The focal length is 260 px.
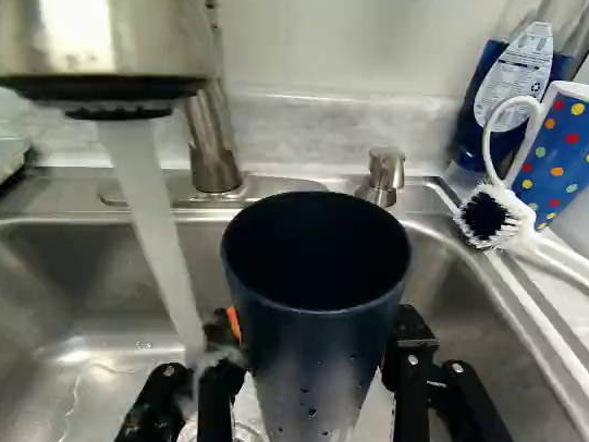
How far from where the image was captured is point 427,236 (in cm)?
29.0

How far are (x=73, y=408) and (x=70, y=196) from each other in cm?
25.9

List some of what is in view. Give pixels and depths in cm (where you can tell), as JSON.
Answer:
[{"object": "brush", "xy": [491, 216], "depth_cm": 24.6}, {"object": "dotted blue cup", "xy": [578, 150], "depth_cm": 22.6}, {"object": "faucet", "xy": [94, 40], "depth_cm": 5.3}, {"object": "dark blue cup", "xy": [316, 271], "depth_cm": 15.0}, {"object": "soap bottle", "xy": [512, 81], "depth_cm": 28.3}, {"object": "soap dispenser", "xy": [383, 171]}]

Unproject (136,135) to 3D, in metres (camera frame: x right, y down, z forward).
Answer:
(-0.042, -0.023, 0.075)

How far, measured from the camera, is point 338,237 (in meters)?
0.136

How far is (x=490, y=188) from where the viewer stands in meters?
0.260

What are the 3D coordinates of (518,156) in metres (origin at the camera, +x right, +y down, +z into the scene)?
(0.247, -0.071, 0.277)

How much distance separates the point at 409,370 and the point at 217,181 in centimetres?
24.9

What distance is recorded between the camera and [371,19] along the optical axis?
31.6cm

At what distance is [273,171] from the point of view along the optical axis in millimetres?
372

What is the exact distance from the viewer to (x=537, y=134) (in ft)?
0.830

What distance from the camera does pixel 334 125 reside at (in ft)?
1.192

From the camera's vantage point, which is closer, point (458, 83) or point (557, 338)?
point (557, 338)

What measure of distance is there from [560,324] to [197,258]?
36.1 centimetres

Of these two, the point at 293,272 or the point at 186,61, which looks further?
the point at 293,272

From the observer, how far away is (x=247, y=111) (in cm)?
35.1

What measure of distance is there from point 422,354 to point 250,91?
34.0cm

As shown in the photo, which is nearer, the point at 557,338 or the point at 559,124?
the point at 557,338
